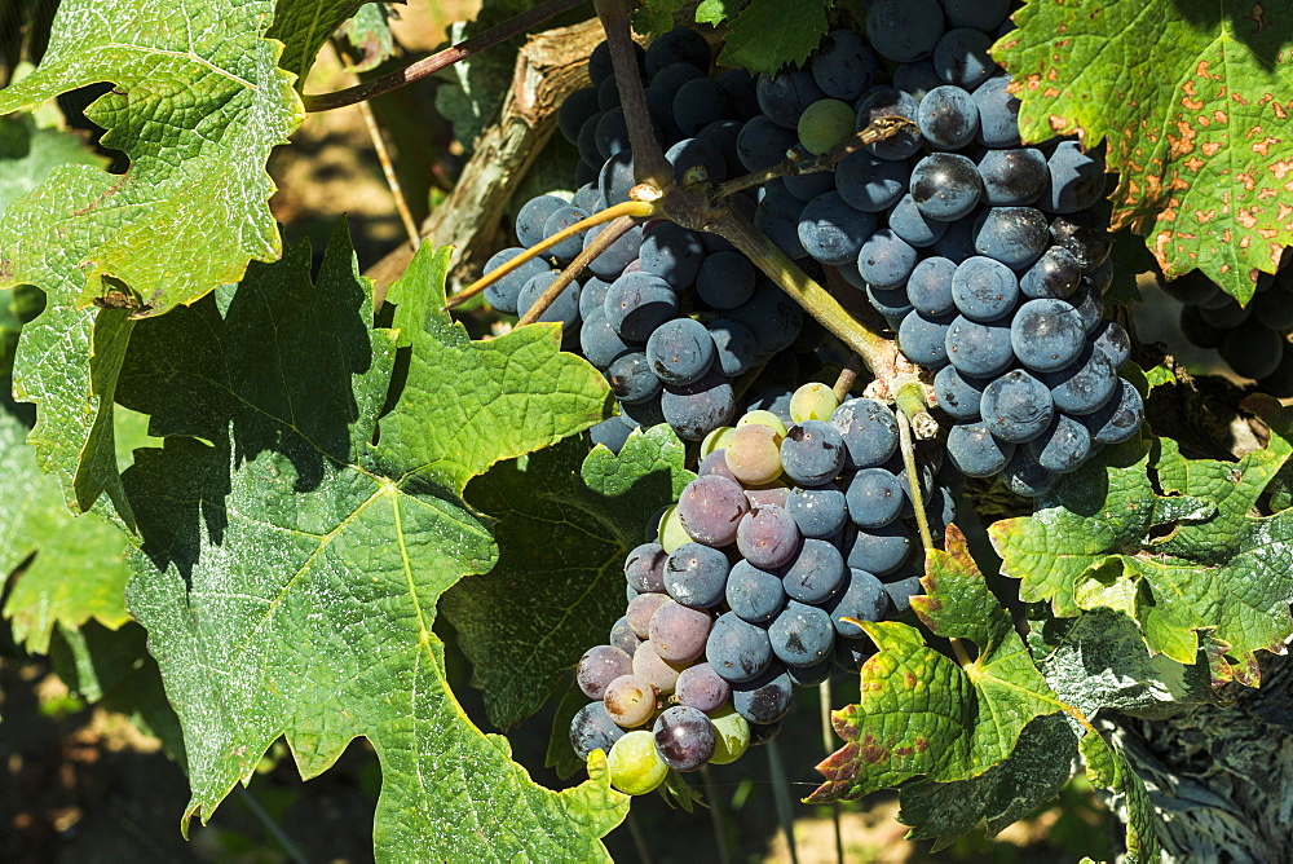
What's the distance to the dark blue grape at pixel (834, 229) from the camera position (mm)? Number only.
349
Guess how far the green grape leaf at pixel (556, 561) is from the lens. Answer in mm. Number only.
414
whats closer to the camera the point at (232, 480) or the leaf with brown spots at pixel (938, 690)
leaf with brown spots at pixel (938, 690)
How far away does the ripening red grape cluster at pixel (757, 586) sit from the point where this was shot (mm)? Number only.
353
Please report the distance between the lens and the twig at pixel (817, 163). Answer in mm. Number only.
343
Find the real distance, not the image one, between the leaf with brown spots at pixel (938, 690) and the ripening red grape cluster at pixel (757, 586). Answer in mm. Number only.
45
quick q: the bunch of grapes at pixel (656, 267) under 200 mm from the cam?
no
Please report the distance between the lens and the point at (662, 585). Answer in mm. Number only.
371
